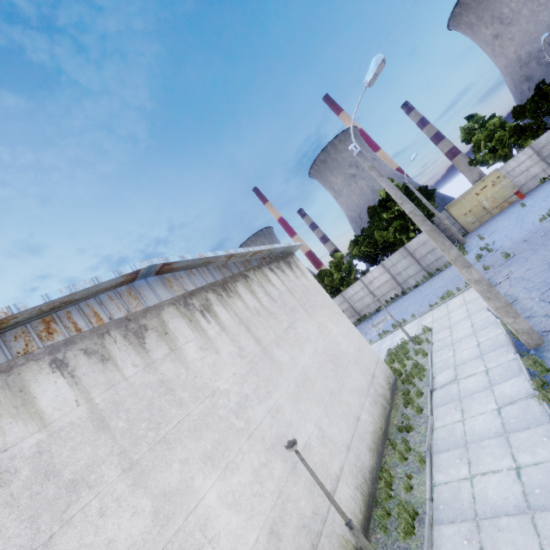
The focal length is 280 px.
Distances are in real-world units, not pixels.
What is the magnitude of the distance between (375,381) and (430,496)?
5.08m

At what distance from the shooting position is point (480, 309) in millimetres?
13367

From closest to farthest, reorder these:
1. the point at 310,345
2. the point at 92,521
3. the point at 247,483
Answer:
1. the point at 92,521
2. the point at 247,483
3. the point at 310,345

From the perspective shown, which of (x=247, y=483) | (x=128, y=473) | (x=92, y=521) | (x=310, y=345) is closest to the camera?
(x=92, y=521)

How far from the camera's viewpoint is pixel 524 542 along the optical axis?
189 inches

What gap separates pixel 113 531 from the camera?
428cm

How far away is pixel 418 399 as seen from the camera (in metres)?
10.6

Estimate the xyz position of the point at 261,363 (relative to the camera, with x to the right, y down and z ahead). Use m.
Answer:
(-0.40, 2.68, 8.28)

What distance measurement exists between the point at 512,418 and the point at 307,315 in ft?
22.2

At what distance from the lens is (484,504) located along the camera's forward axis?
578 cm

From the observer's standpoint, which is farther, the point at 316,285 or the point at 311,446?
the point at 316,285

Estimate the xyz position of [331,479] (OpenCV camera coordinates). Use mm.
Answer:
(1510, 5477, 7379)

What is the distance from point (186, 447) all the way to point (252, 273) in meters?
6.35

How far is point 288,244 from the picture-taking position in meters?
13.0

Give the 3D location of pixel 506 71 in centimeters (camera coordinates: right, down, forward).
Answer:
(6706, -5885, 7962)

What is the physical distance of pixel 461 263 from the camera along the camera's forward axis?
9.09m

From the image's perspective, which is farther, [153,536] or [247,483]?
[247,483]

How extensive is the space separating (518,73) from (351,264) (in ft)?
299

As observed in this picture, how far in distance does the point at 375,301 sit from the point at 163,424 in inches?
1071

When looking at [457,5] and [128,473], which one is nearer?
[128,473]

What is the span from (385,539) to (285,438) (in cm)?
322

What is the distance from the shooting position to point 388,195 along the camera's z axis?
113 feet

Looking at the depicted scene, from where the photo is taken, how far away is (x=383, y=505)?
7105 millimetres
